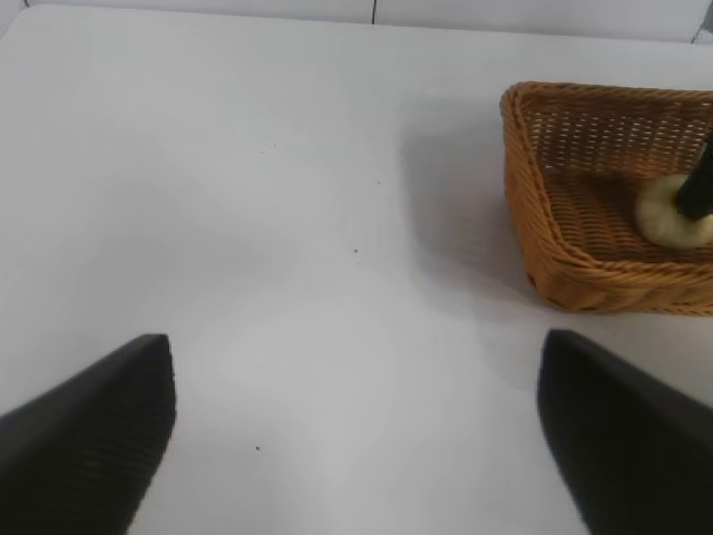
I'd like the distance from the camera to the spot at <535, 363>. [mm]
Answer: I'd estimate 396 mm.
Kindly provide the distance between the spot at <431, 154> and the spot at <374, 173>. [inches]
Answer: The distance is about 2.4 in.
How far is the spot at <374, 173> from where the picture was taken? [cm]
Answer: Maybe 50.8 cm.
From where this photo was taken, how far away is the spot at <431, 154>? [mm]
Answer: 532 mm.
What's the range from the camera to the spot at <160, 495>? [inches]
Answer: Close to 12.7 in.
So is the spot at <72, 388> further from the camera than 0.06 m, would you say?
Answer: yes
